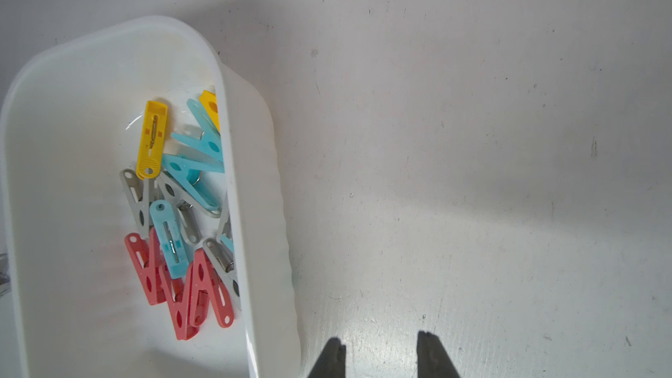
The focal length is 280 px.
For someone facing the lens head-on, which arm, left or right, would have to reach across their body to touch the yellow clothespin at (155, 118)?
left
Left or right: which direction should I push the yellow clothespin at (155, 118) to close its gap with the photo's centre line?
right
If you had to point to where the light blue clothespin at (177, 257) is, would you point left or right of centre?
left
